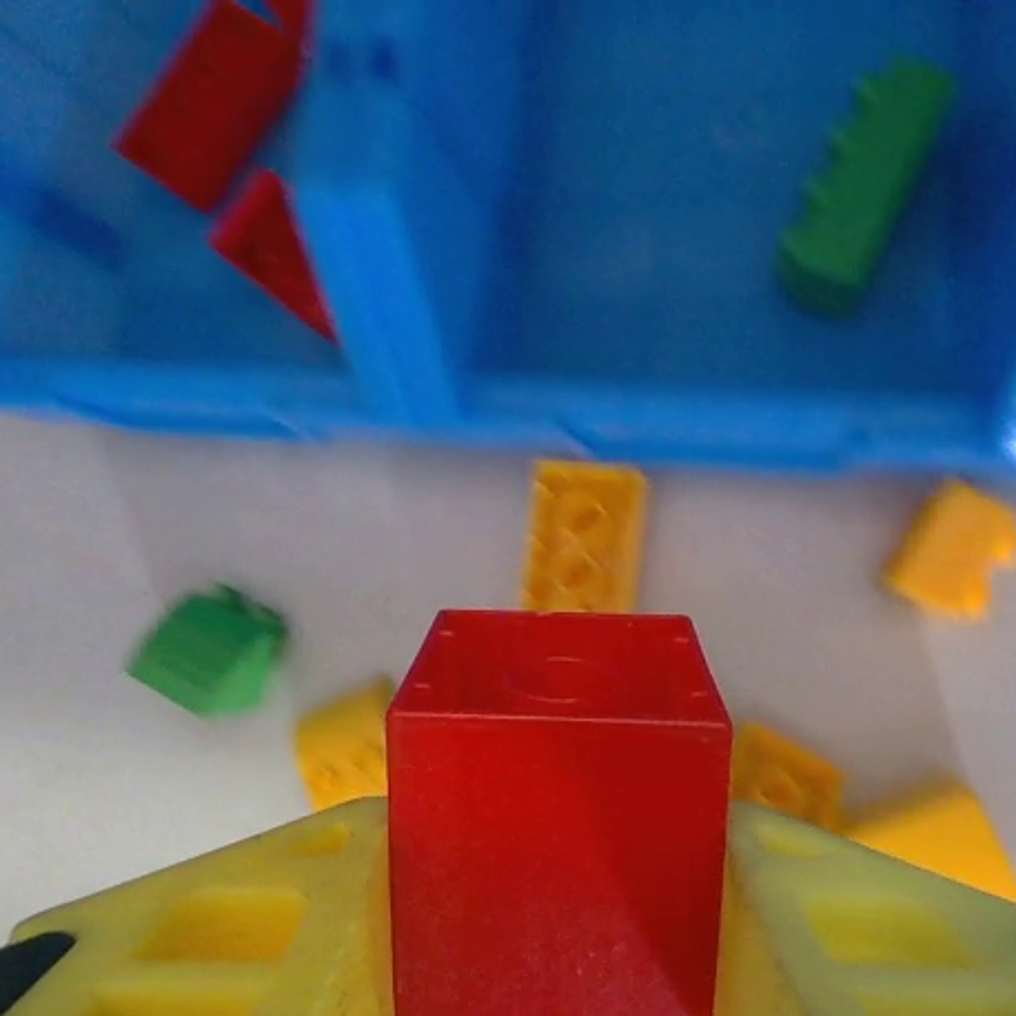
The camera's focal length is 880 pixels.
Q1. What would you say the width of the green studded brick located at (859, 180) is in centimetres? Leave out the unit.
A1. 2.4

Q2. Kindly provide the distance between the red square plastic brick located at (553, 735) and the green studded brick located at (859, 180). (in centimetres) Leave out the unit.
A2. 21.0

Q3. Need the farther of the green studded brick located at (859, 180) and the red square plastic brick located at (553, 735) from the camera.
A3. green studded brick

